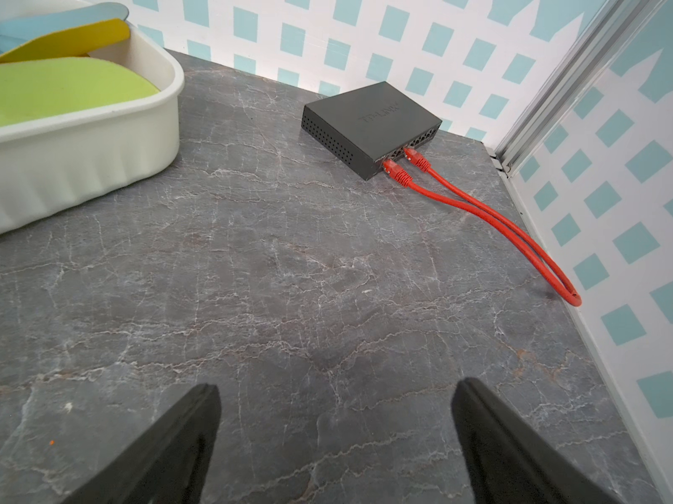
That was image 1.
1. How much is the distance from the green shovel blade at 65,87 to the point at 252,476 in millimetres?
243
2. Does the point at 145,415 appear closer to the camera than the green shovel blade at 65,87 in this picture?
yes
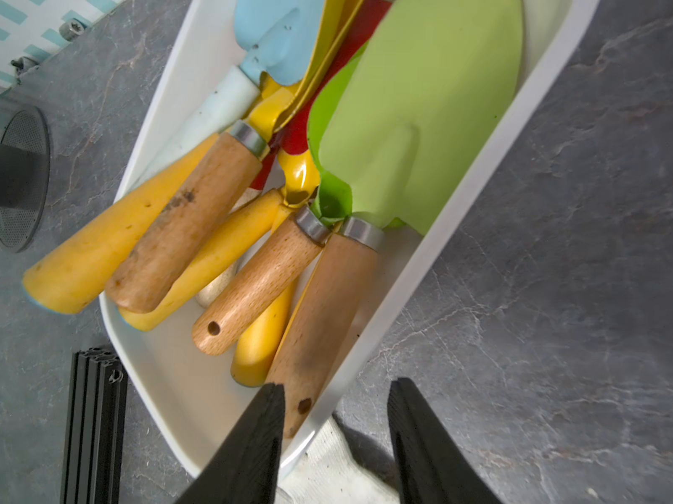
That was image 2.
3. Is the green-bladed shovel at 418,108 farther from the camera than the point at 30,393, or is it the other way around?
point at 30,393
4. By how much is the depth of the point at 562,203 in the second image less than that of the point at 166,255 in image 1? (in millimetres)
65
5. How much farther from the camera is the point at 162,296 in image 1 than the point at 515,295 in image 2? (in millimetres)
43
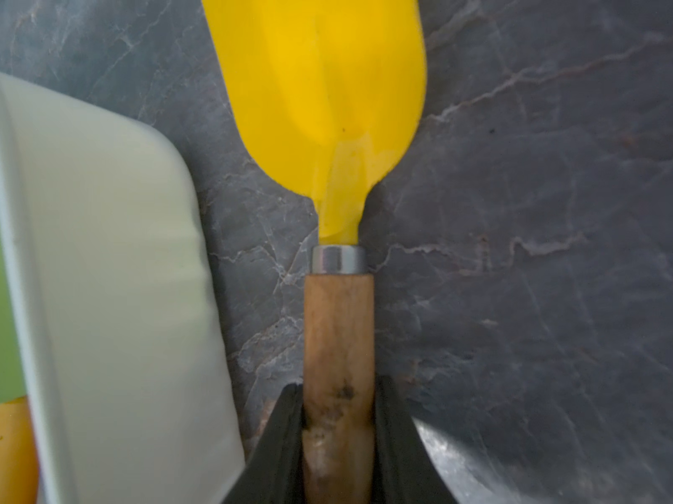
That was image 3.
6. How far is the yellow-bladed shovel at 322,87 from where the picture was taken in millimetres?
84
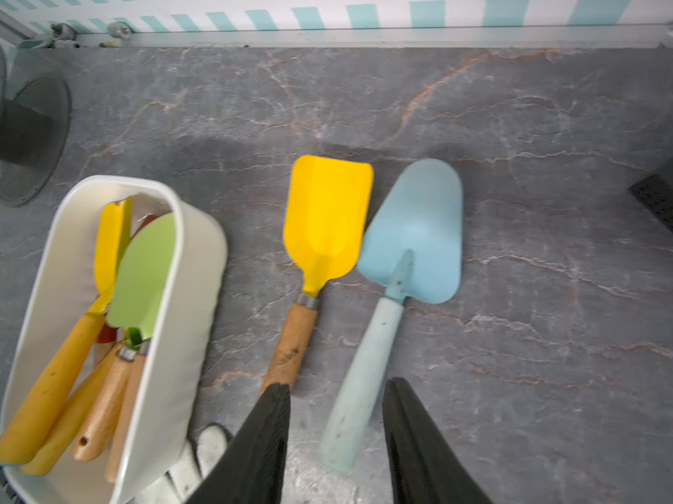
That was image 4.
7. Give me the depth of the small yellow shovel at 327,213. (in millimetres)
224
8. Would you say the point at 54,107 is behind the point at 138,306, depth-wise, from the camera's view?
yes
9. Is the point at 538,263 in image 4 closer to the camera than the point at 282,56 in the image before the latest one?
no
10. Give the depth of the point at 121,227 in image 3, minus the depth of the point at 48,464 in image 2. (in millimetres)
-233
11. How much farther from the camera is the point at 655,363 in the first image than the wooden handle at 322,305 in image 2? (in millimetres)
136
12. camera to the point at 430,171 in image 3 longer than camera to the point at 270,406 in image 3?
no
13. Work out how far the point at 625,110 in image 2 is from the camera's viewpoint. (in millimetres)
118
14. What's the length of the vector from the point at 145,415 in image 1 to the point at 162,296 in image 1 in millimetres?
62
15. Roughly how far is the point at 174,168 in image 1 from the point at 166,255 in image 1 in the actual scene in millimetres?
85
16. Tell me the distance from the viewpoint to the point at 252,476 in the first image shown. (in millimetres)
139
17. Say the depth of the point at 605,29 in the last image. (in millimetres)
203
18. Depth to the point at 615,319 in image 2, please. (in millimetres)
118
